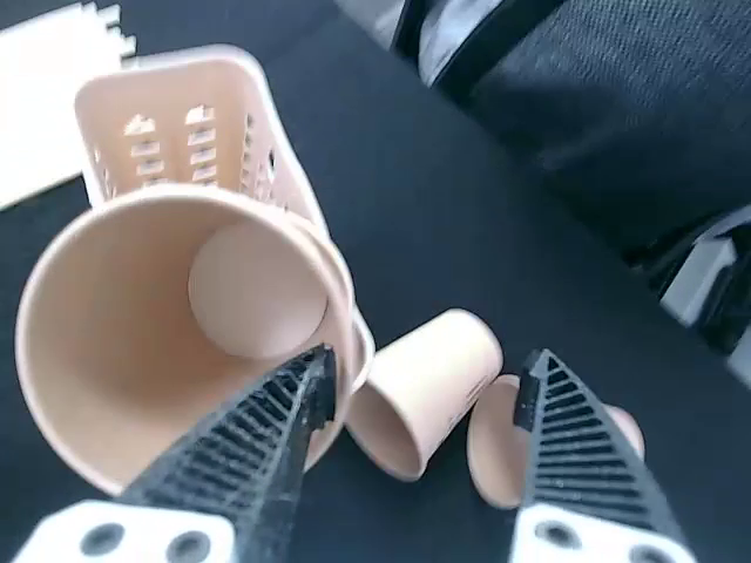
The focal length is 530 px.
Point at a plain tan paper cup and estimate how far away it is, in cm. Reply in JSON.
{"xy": [428, 375], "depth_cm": 29.9}
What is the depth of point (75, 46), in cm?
37.9
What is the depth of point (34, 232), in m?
0.332
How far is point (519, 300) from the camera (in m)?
0.393
